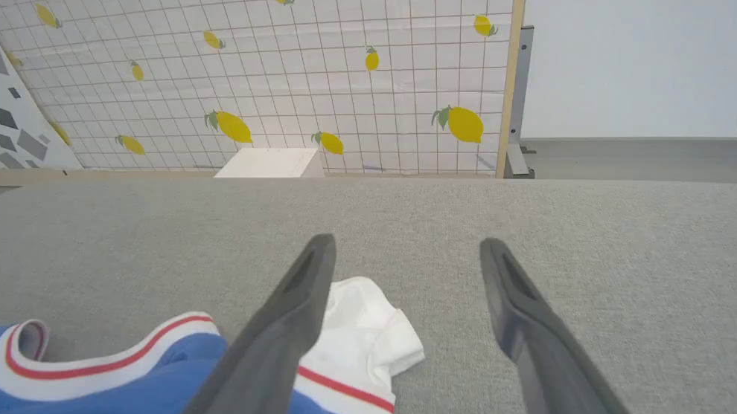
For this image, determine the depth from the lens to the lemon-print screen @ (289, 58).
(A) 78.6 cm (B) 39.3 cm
A
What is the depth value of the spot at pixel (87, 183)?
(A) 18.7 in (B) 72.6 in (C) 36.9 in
A
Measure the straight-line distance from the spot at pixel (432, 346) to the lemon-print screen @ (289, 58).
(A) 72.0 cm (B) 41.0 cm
A
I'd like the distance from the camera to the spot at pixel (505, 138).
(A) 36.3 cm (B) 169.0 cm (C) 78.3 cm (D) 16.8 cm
C
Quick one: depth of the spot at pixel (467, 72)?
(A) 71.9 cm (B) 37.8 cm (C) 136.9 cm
A
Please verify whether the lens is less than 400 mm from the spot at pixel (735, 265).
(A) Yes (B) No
A
